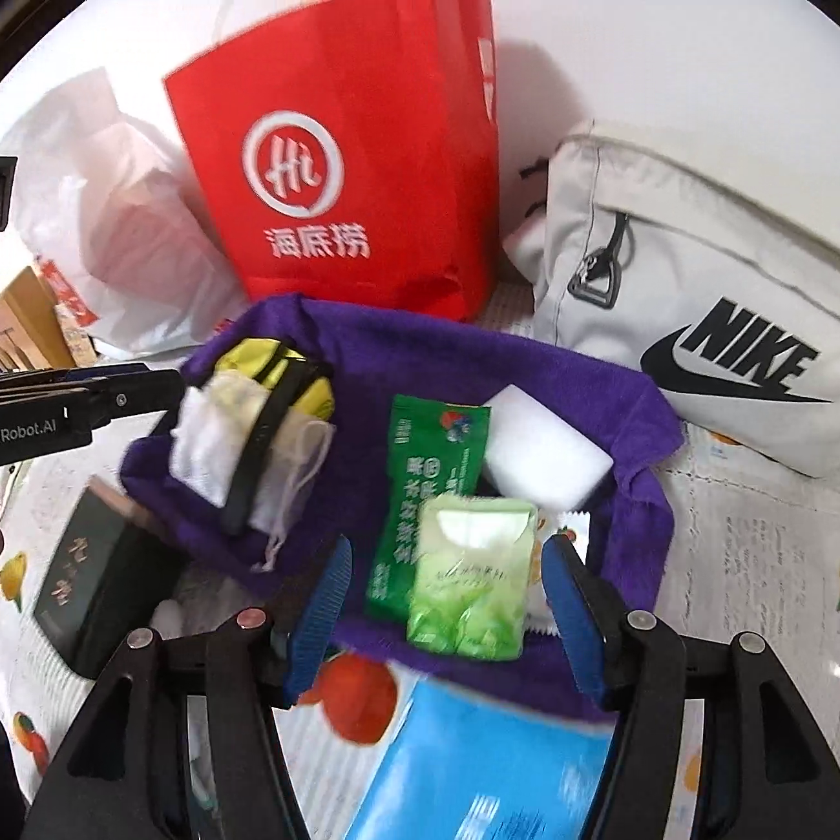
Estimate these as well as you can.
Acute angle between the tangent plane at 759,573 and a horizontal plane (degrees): 0 degrees
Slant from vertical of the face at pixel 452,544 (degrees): 71 degrees
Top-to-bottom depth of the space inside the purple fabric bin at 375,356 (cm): 3 cm
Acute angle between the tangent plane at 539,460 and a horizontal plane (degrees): 5 degrees
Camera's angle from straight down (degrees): 38 degrees
